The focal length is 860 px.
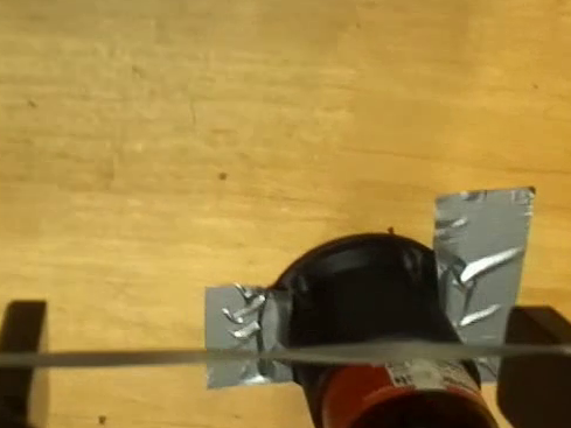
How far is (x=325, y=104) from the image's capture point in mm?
414

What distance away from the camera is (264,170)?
1.393 feet

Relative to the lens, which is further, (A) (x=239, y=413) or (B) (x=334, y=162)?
(A) (x=239, y=413)

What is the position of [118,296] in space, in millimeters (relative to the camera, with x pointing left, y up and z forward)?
(88, -44, 445)

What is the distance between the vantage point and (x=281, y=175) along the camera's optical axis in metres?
0.428

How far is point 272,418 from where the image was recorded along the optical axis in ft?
1.656

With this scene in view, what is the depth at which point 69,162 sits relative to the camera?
403 mm

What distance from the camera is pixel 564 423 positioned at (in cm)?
14.9

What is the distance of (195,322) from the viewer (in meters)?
0.461

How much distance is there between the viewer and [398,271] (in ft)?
1.460

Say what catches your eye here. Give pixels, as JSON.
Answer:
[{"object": "rubber band", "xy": [125, 359]}]

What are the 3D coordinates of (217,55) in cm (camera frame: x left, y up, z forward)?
(3.1, 7.2, 39.1)

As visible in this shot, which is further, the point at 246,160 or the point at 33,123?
the point at 246,160

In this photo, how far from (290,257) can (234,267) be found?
1.16 inches

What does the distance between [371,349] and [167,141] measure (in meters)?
0.134

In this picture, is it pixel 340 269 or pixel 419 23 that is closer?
pixel 419 23

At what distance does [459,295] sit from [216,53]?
0.189 m

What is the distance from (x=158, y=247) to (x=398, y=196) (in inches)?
4.83
